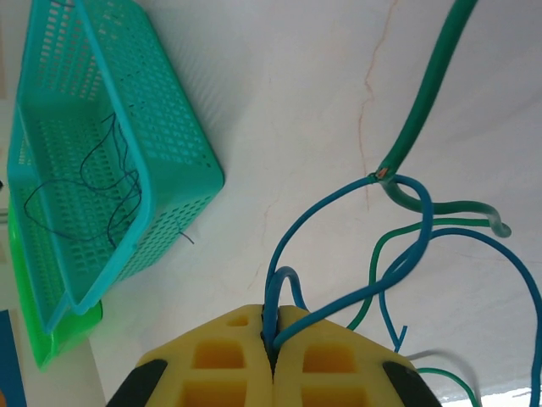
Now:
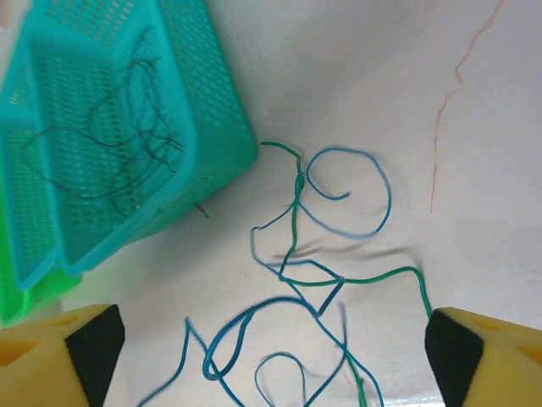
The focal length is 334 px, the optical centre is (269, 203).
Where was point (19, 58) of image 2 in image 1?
[20, 124]
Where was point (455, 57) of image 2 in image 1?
[362, 70]
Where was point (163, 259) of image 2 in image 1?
[165, 287]
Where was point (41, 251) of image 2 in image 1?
[60, 294]
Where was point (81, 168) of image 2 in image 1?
[80, 214]
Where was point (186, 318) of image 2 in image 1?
hidden
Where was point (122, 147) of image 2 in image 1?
[116, 189]
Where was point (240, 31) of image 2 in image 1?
[195, 72]
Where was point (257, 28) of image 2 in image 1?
[208, 67]
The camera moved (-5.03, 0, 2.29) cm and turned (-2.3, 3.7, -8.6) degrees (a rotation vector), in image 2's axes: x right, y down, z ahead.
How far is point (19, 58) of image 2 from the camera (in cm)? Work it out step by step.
Match in image 1: (20, 124)
Lens distortion: small
With the camera's turn undone = (20, 124) rotated by (2.3, -3.7, 8.6) degrees = (-2, 65)
Parallax in x = -2 − 19 = -21 px
Pixels from centre = -2 − 269 = -271 px
Depth = (focal length × move right − pixels from centre × move ahead) / parallax = (334 × (-5.03) − (-271) × 2.29) / (-21) = (-1680.02 − (-620.59)) / (-21) = -1059.43 / (-21) = 50.4 cm
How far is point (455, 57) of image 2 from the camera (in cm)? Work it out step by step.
Match in image 1: (362, 70)
Lens distortion: small
With the camera's turn undone = (362, 70) rotated by (2.3, -3.7, 8.6) degrees = (360, 71)
Parallax in x = 360 − 455 = -95 px
Pixels from centre = 360 − 269 = 91 px
Depth = (focal length × move right − pixels from centre × move ahead) / parallax = (334 × (-5.03) − 91 × 2.29) / (-95) = (-1680.02 − 208.39) / (-95) = -1888.41 / (-95) = 19.9 cm
